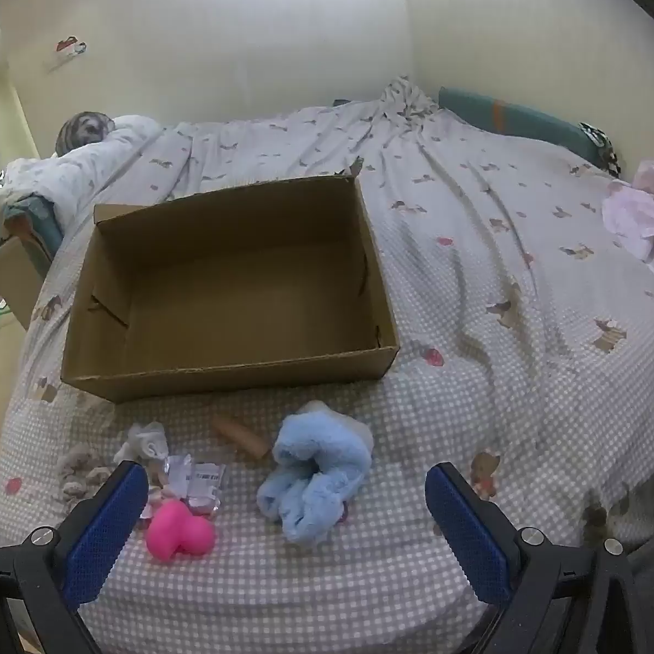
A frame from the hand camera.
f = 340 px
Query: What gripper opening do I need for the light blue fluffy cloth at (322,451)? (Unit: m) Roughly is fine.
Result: about 0.06 m
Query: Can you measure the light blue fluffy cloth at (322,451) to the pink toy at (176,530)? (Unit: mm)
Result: about 119 mm
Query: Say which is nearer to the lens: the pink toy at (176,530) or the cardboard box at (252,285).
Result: the pink toy
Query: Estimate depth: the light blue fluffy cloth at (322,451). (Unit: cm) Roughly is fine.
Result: about 21 cm
